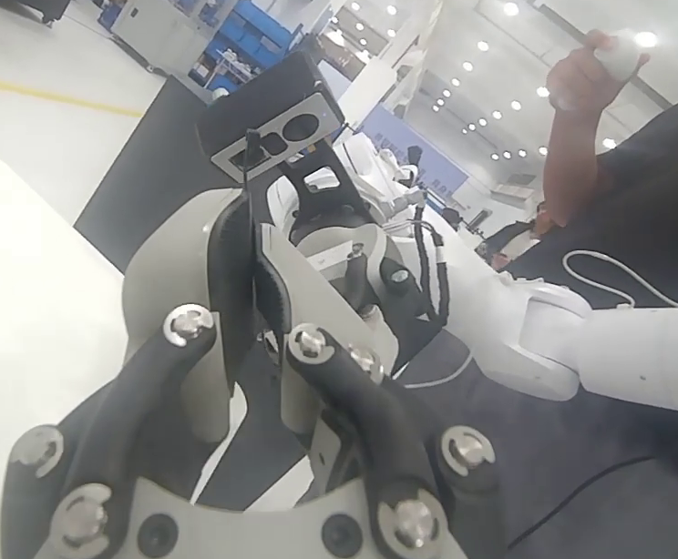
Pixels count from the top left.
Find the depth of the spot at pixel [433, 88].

Roughly 6.67 m

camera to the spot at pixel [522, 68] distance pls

Roughly 6.37 m

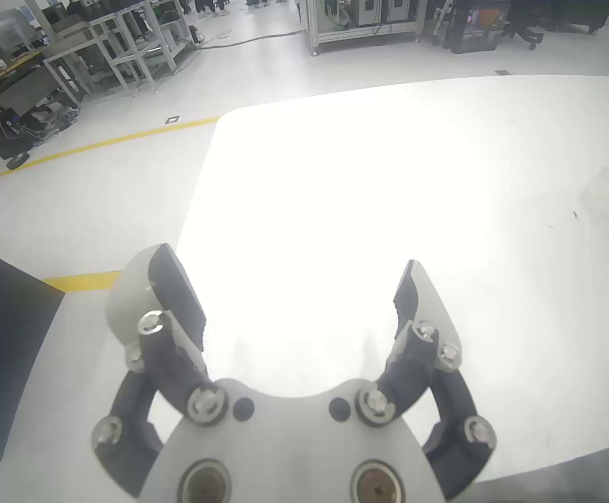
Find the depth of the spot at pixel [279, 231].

Roughly 0.28 m

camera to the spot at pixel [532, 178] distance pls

Roughly 0.27 m

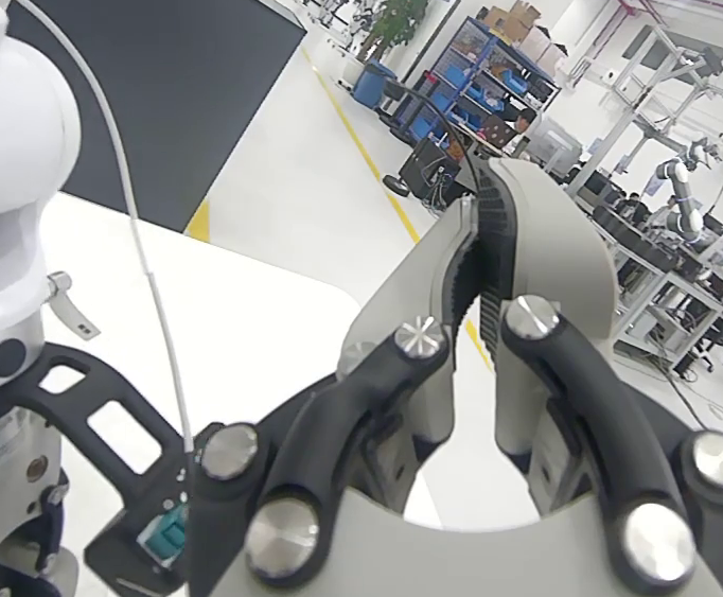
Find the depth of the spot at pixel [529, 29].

Roughly 4.63 m

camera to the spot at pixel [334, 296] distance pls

Roughly 0.93 m

